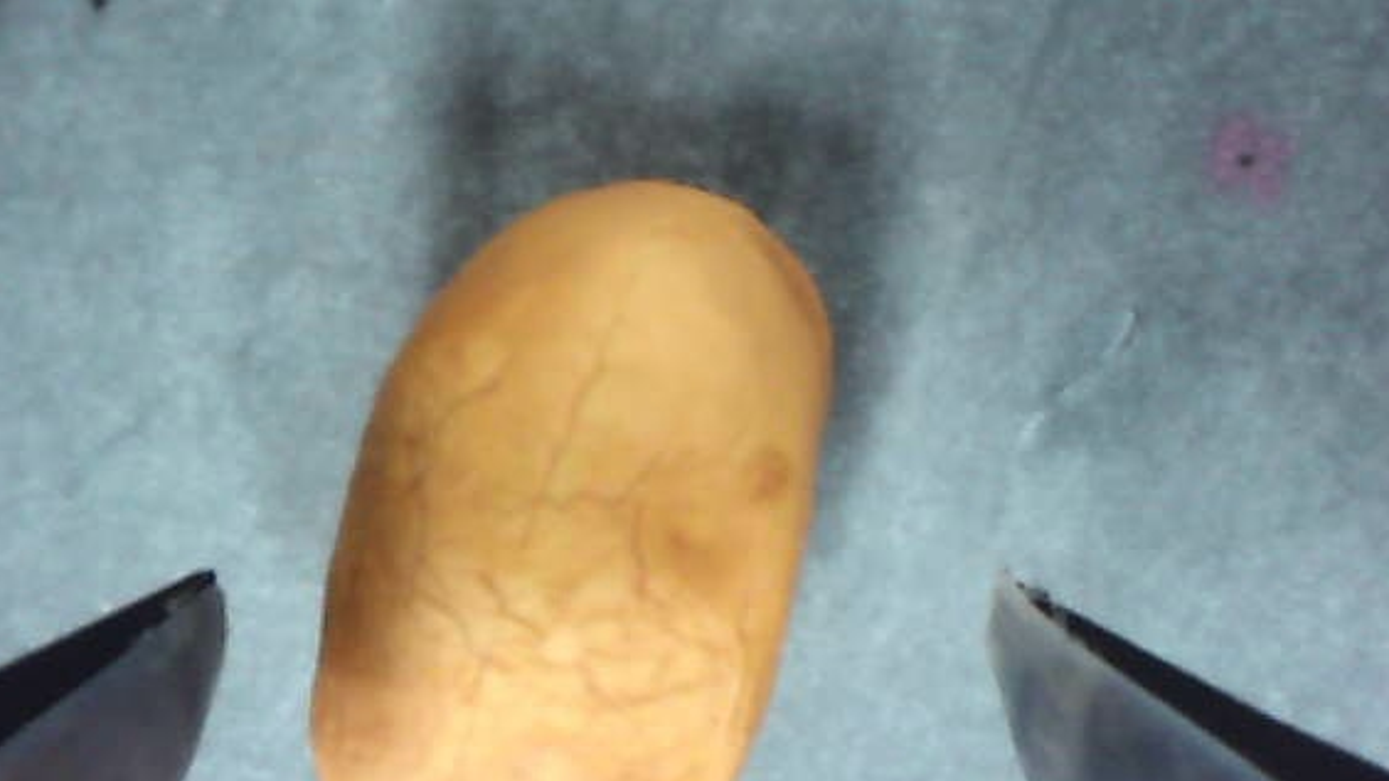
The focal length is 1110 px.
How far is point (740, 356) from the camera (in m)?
0.118
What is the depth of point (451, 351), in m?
0.121
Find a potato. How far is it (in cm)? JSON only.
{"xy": [579, 508], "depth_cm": 11.3}
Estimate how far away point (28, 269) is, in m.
0.174
